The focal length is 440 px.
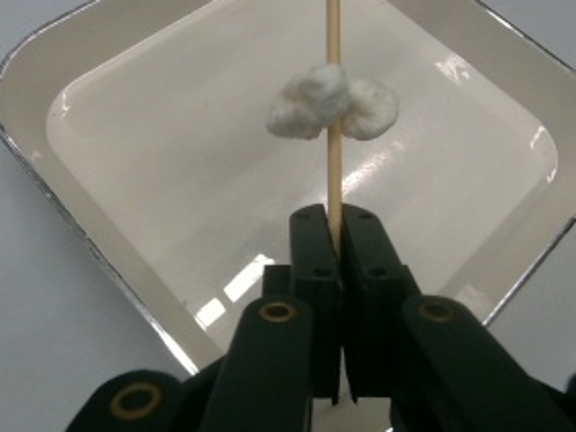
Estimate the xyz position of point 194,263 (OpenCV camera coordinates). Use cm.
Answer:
(-2.7, 1.4, 12.6)

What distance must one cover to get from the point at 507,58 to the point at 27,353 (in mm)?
177

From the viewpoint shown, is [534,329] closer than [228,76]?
Yes

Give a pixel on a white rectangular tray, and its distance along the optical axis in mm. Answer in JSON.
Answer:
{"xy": [35, 64], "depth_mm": 133}

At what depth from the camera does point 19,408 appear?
0.109 meters

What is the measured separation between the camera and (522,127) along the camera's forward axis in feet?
0.512

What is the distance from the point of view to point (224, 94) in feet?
0.494

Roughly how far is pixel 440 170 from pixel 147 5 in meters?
0.114

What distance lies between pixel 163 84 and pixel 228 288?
0.075m

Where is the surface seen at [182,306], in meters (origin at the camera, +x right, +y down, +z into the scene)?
(-0.029, 0.025, 0.120)

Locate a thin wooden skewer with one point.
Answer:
(334, 33)

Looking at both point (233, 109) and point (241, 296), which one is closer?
point (241, 296)

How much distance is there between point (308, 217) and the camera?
3.82 inches

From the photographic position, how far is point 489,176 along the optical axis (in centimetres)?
14.7

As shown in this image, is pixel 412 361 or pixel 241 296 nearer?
pixel 412 361

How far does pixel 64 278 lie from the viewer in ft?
0.402

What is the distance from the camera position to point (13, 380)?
0.111 m

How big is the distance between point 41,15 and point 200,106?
7.2 cm

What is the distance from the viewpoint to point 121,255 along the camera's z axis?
12.0 centimetres
